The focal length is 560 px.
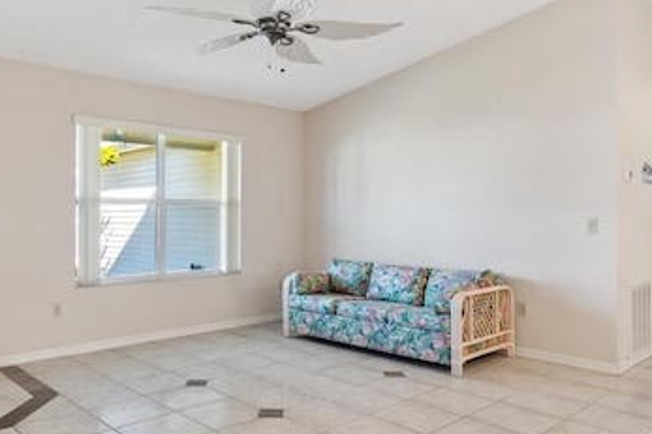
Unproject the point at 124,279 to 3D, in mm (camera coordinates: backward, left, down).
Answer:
(-5208, 1926, 593)

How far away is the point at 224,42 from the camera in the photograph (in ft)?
11.4

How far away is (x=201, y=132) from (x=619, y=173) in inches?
149

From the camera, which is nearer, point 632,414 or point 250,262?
point 632,414

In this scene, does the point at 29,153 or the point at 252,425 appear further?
the point at 29,153

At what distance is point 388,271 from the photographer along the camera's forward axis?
18.2 feet

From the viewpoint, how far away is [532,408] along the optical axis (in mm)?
3685

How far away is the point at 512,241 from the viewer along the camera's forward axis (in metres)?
5.11

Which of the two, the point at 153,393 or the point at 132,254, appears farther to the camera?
the point at 132,254

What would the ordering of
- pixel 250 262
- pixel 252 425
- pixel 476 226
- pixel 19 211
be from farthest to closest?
1. pixel 250 262
2. pixel 476 226
3. pixel 19 211
4. pixel 252 425

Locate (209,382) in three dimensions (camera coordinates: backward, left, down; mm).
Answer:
(-4064, 866, 1218)

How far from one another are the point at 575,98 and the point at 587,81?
0.15m

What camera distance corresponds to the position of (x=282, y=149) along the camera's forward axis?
6.69m

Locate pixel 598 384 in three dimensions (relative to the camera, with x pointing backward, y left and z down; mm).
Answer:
(-4260, -1954, 1215)

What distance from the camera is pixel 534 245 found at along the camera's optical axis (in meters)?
4.99

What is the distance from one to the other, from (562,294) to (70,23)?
4407mm

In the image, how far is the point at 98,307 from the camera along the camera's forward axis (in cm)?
497

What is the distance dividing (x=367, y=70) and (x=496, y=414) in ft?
11.6

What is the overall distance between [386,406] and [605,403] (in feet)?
4.74

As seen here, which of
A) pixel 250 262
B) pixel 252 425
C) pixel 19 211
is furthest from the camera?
pixel 250 262

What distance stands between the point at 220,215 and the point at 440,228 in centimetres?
233

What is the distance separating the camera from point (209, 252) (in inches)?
238

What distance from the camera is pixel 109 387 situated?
3.86 m
